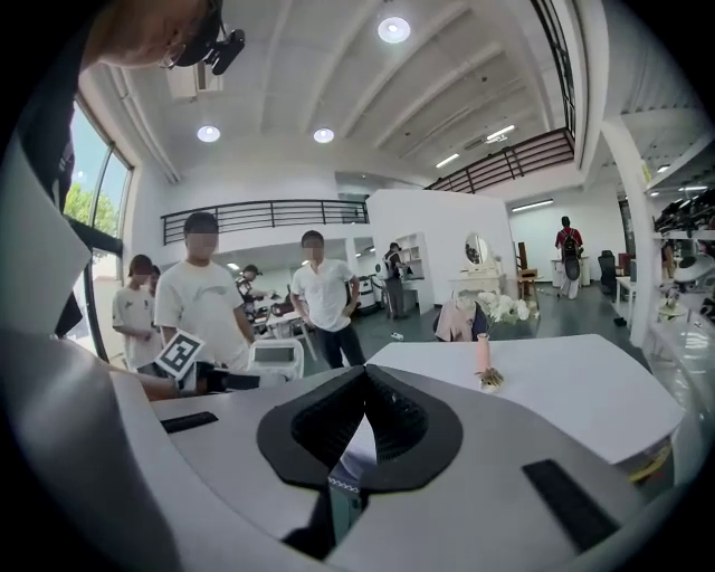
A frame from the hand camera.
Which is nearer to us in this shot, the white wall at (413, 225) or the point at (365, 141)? the white wall at (413, 225)
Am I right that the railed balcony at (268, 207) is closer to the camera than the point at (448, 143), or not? yes
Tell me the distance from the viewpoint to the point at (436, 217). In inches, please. about 134.3 inches
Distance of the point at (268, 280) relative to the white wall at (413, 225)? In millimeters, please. about 4608 millimeters
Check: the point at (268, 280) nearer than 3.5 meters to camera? no
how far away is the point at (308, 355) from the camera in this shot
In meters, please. about 2.673 meters
